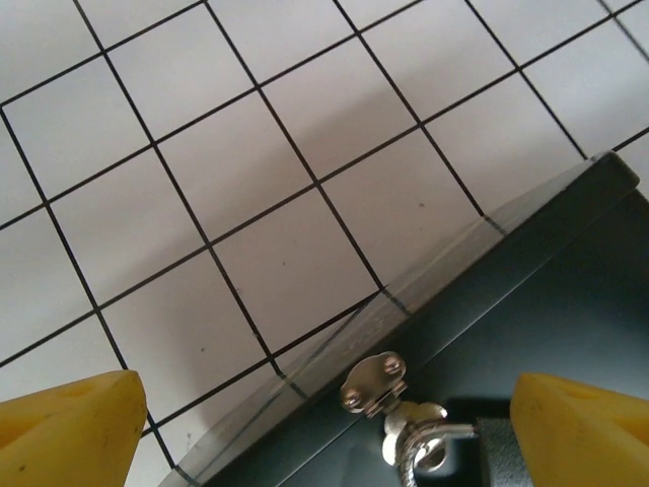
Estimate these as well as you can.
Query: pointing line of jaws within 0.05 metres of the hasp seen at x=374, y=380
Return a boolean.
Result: True
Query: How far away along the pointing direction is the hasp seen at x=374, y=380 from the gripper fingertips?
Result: 0.025 metres
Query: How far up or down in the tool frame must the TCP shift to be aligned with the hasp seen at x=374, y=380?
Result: 0.022 metres down
